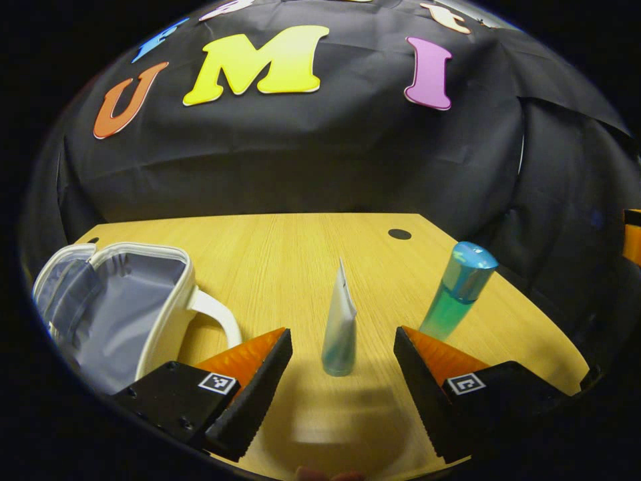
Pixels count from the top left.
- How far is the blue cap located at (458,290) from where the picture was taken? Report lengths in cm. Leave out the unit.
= 11.4
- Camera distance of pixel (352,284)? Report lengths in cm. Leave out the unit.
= 27.3
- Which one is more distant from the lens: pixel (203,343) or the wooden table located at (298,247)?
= wooden table located at (298,247)
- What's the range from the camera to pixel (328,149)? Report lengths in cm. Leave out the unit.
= 43.2
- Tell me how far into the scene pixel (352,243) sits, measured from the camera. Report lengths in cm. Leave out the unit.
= 37.5
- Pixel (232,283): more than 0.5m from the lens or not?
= no
